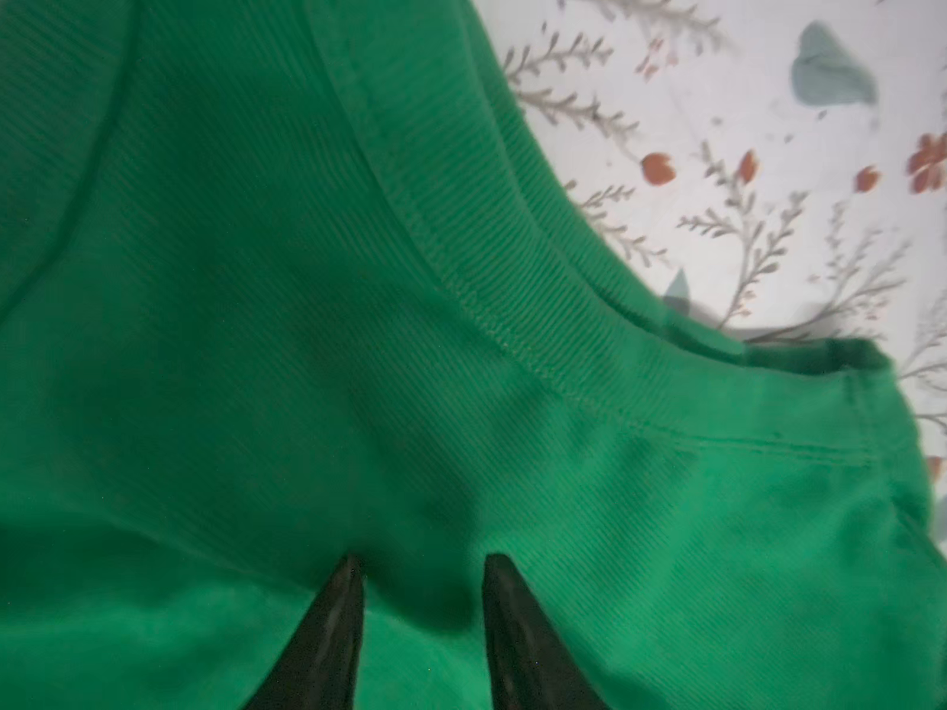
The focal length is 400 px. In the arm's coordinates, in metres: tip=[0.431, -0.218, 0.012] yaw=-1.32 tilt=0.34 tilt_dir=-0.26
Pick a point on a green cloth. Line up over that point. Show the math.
Green cloth: pixel (274, 331)
Going straight down, the gripper lands at: (421, 555)
Error right in the image ≈ -0.032 m
Error up in the image ≈ 0.056 m
Image right, in the arm's axes = (cos(yaw), sin(yaw)) = (cos(-1.32), sin(-1.32)) = (0.248, -0.969)
Image up, in the arm's axes = (-sin(yaw), cos(yaw)) = (0.969, 0.248)
Move = error right * image right + error up * image up = -0.032 * (0.248, -0.969) + 0.056 * (0.969, 0.248) = (0.046, 0.045) m
Target = tip + move = (0.431, -0.218) + (0.046, 0.045) = (0.477, -0.173) m
Length of the move = sqrt(0.046^2 + 0.045^2) = 0.064 m
Lined up to begin with (within 0.02 m)? 0.064 >= 0.02, so no
